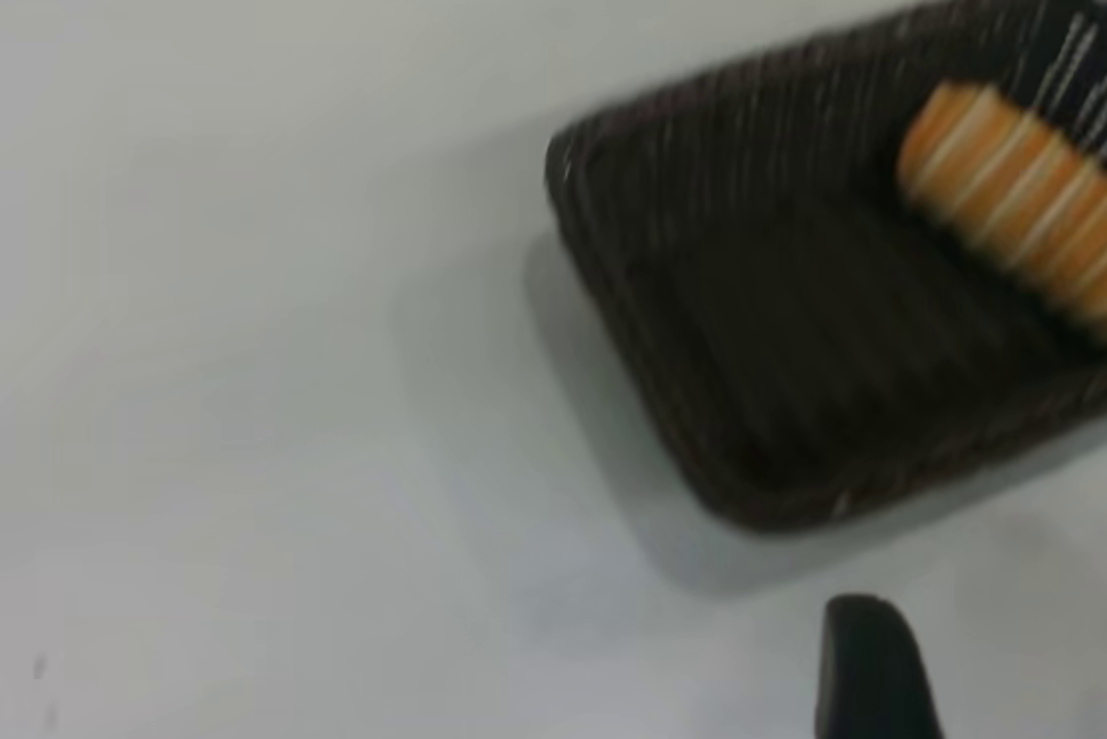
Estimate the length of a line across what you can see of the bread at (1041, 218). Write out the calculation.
Real span ≈ 6.2 cm
Opposite edges: (1003, 267), (1089, 158)
Span in the image = sqrt((1089 - 1003)^2 + (267 - 158)^2) = 139 px
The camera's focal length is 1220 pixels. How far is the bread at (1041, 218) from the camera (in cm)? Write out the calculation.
Distance from the camera = focal length * real span / span in the image = 1220 * 6.2 / 139 = 54.4 cm
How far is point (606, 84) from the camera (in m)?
0.631
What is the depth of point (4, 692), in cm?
48.7
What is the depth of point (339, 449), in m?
0.541
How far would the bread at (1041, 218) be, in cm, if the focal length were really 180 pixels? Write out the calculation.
Distance from the camera = focal length * real span / span in the image = 180 * 6.2 / 139 = 8.0 cm
